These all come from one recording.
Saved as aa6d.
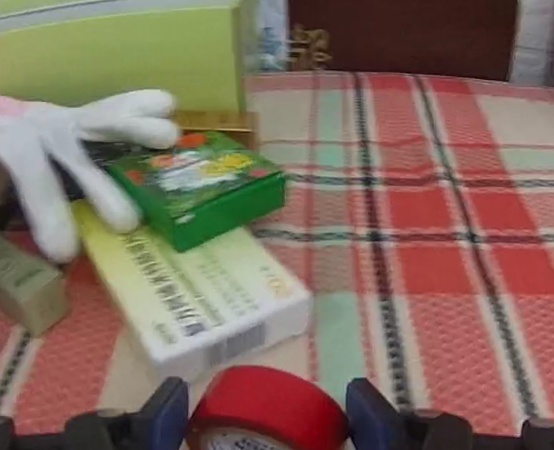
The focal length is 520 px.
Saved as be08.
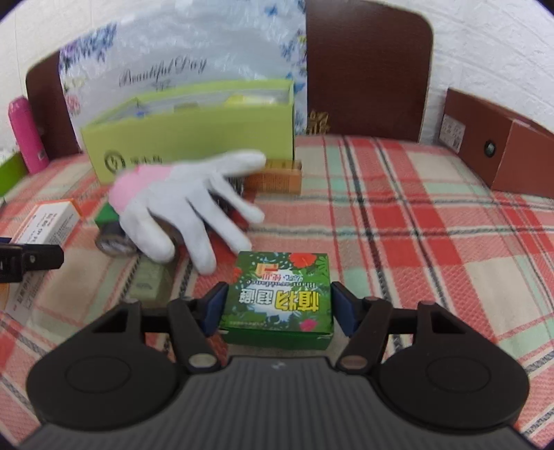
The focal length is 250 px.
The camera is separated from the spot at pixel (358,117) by 389 millimetres.
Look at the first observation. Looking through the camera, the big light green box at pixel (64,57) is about 292 millimetres away.
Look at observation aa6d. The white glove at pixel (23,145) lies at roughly 228 millimetres from the camera.
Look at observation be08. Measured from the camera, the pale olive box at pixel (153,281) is 161 millimetres away.
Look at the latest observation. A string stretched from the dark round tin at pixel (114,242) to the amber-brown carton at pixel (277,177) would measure 172 millimetres.
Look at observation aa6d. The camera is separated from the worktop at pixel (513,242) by 255 millimetres.
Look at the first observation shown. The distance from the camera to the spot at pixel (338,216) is 275 millimetres.
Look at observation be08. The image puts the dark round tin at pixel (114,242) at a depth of 197 millimetres.
